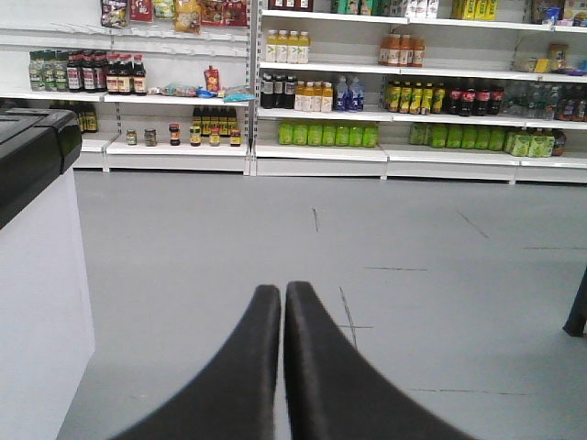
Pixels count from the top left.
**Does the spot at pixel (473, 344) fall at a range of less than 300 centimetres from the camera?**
yes

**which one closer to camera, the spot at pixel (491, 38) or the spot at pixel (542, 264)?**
the spot at pixel (542, 264)

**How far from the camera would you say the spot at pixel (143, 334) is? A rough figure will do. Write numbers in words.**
one hundred forty-nine centimetres

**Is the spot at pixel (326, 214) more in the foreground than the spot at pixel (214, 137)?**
yes

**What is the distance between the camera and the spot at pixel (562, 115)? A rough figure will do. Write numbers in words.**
three hundred six centimetres

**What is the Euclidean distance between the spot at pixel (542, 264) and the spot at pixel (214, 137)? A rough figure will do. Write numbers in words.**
one hundred ninety-nine centimetres

